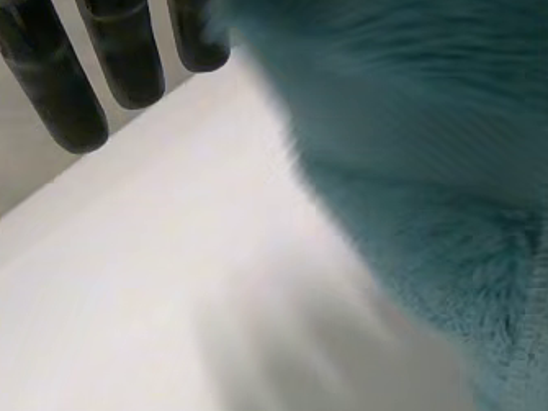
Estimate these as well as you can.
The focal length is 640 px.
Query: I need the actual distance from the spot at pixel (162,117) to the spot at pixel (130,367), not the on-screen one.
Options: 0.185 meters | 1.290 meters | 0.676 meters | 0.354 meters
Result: 0.354 meters
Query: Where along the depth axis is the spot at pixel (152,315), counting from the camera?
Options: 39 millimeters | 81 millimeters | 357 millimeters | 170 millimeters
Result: 357 millimeters
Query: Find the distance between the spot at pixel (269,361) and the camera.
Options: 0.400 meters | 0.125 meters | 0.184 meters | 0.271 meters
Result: 0.271 meters
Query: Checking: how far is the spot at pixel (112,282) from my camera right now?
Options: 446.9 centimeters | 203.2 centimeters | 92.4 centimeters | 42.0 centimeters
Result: 42.0 centimeters
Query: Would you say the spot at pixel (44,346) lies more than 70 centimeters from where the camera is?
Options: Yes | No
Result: No
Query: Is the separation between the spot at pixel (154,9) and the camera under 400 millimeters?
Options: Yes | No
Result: No
